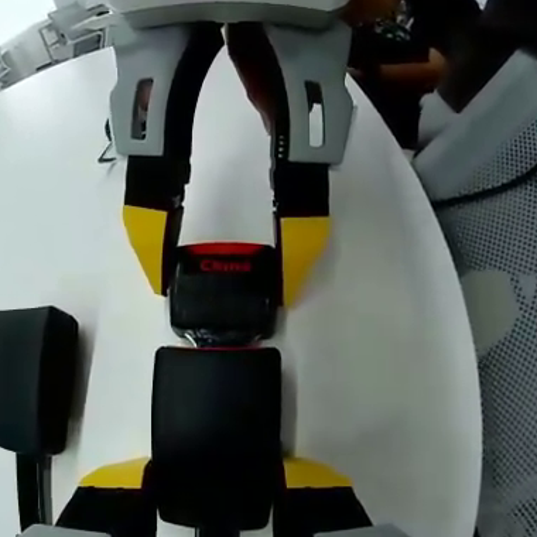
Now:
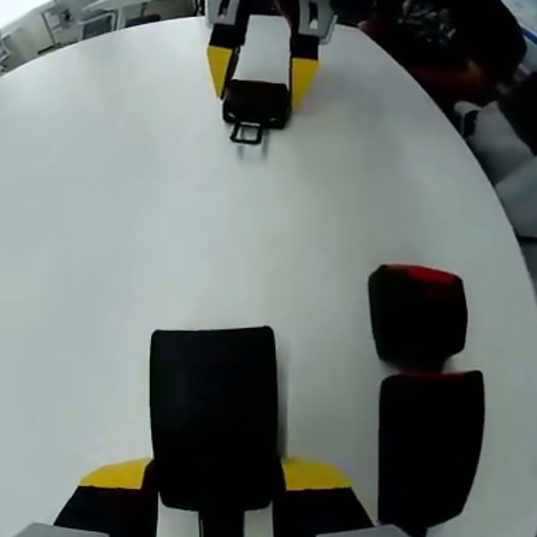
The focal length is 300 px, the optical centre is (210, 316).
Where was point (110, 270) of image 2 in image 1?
[4, 268]
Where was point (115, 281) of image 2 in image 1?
[4, 276]
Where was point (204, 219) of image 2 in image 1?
[69, 223]
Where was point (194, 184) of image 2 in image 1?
[72, 195]
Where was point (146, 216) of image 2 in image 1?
[34, 225]
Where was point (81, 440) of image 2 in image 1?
out of view
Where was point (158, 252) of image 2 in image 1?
[34, 251]
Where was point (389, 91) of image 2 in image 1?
hidden
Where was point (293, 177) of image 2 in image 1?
hidden
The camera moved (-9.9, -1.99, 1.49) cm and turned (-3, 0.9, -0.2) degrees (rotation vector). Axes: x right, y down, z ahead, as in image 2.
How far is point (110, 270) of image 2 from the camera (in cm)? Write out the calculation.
In image 1: (4, 268)
Lens distortion: too large to triangulate
Depth by eye ~ 16.3 cm
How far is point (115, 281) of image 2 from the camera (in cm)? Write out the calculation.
In image 1: (4, 276)
Lens distortion: too large to triangulate
Depth by eye ~ 16.0 cm
